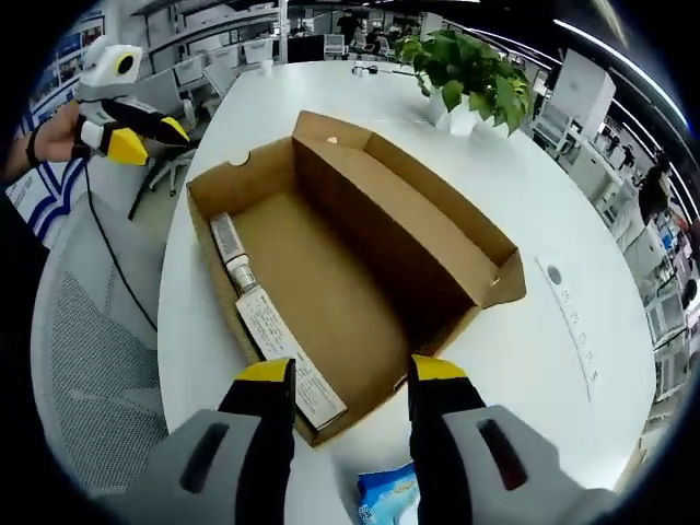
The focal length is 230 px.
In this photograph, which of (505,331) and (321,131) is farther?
(321,131)

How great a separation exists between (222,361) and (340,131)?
347 millimetres

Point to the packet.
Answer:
[388,494]

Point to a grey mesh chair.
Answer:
(77, 372)

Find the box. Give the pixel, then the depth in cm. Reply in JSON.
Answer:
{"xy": [350, 284], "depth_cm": 25.3}

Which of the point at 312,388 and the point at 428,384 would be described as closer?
the point at 428,384

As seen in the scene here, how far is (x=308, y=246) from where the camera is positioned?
0.277 m

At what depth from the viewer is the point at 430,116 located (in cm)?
52.4

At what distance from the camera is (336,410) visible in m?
0.132

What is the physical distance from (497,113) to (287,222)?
548mm

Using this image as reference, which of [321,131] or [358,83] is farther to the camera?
[358,83]

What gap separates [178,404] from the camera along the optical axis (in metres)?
0.161

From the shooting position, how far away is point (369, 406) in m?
0.128

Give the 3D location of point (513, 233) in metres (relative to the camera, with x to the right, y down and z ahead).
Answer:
(0.280, -0.043, 0.325)

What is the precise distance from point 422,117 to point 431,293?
57.7 centimetres

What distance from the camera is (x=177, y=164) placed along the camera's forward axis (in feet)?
4.684

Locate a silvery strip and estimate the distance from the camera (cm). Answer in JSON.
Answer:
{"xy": [263, 317], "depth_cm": 16.4}

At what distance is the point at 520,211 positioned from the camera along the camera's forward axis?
36.0cm

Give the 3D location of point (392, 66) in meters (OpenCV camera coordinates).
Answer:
(0.256, -1.197, 1.046)

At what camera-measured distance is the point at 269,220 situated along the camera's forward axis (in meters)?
0.297

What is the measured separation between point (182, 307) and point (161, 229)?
4.939ft
